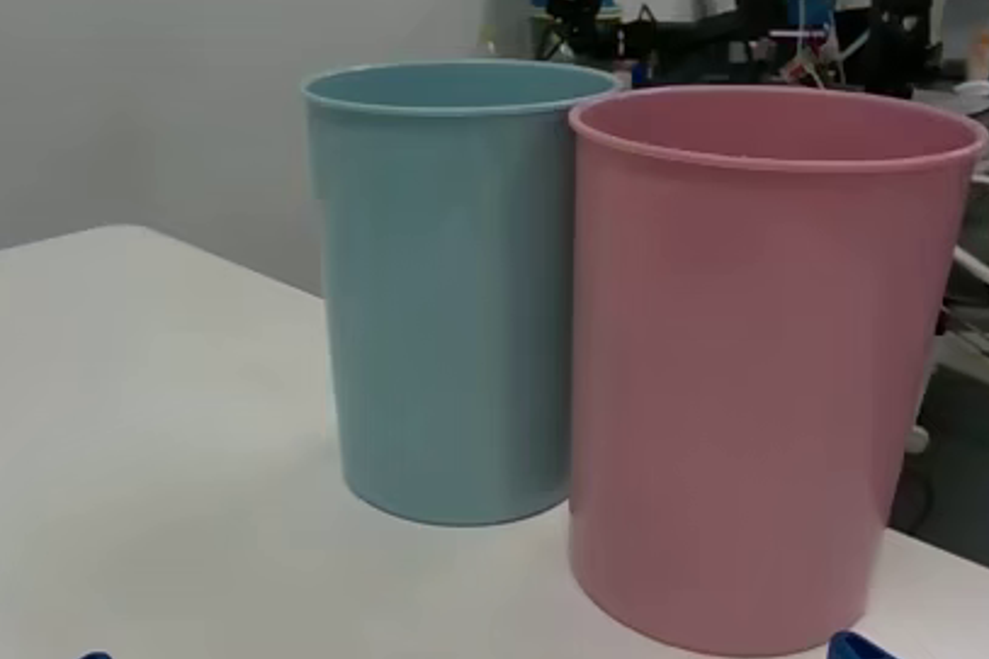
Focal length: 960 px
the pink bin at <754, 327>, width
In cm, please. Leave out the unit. 14.4
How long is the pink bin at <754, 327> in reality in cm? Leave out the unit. 26.5
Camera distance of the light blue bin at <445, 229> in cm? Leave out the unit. 44.0
